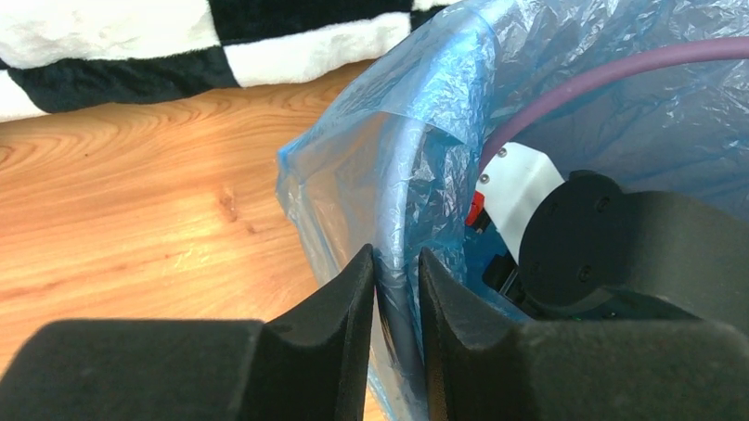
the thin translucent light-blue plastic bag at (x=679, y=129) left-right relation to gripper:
right
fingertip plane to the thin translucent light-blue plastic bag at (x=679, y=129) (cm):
8.7
